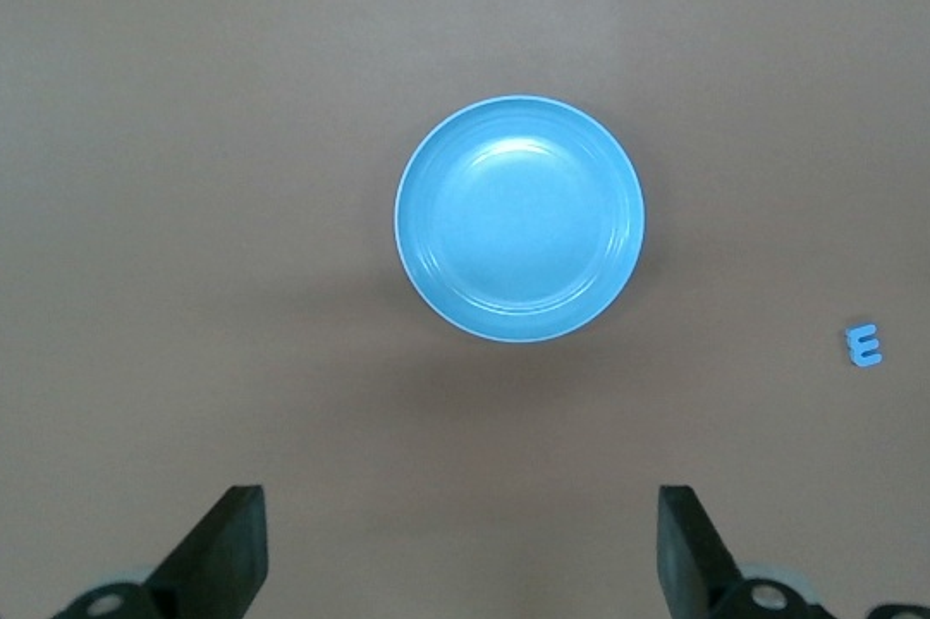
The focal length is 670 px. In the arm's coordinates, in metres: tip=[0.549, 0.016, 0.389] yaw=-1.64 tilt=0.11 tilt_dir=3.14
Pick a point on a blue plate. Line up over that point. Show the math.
Blue plate: pixel (521, 214)
Spot straight below the gripper: (489, 228)
Error right in the picture ≈ 0.027 m
Error up in the picture ≈ 0.011 m
Picture right, in the arm's axes = (cos(yaw), sin(yaw)) = (cos(-1.64), sin(-1.64)) = (-0.069, -0.998)
Picture up, in the arm's axes = (-sin(yaw), cos(yaw)) = (0.998, -0.069)
Move = error right · picture right + error up · picture up = 0.027 · (-0.069, -0.998) + 0.011 · (0.998, -0.069) = (0.009, -0.028) m
New position = tip + move = (0.549, 0.016) + (0.009, -0.028) = (0.558, -0.012) m
Distance to move = √(0.009² + (-0.028)²) = 0.029 m
Lined up to begin with (within 0.02 m)? 0.029 ≥ 0.02, so no
